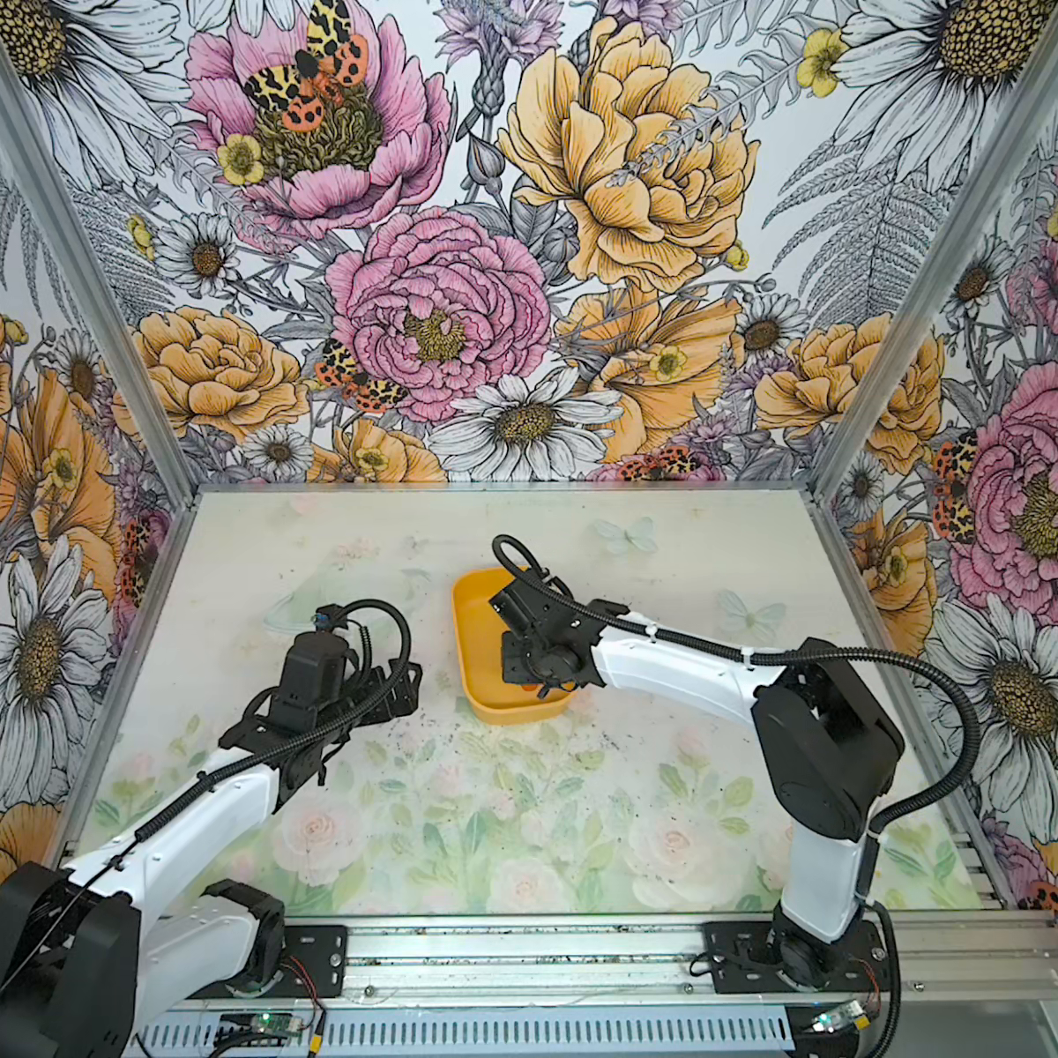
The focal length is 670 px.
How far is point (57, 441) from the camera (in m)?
0.90
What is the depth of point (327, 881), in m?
0.81
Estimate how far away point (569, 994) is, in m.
0.74
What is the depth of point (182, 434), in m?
1.19
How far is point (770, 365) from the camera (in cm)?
109.1
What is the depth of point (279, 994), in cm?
72.8
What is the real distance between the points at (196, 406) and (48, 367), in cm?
27.1
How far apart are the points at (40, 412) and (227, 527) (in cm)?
36.7
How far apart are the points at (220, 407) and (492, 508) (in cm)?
50.2
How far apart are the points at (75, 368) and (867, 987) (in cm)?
125.6
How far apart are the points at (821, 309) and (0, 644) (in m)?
1.21
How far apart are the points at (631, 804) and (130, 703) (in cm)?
71.3
